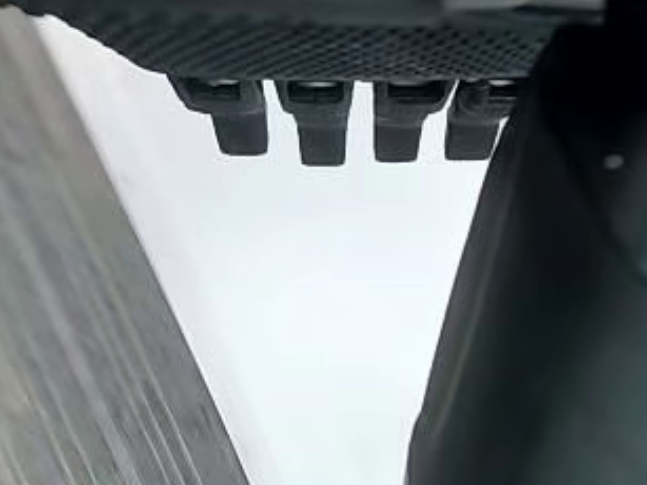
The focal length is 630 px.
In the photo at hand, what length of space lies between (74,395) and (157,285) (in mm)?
134

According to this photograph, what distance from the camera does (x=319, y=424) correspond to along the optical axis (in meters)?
0.554

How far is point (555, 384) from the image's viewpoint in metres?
0.054

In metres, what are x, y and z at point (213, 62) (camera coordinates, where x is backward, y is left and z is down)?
(-0.084, 0.014, -0.024)

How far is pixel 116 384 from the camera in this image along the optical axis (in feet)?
2.105

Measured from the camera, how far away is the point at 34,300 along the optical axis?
61.5 centimetres

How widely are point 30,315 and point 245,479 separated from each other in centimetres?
28.1

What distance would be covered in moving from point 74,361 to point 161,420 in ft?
0.346

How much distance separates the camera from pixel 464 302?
0.215 feet

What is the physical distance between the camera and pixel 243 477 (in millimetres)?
694

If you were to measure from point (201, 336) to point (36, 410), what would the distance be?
16.0 centimetres

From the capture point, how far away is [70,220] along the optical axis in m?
0.653

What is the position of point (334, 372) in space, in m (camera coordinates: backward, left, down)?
(-0.511, -0.009, 0.105)

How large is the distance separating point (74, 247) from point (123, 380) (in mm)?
141

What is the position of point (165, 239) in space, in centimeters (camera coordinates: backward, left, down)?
(-64.5, 15.8, -0.3)

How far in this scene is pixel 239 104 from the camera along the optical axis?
11.3cm

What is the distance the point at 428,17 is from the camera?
0.193ft

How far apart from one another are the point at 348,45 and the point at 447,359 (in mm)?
38
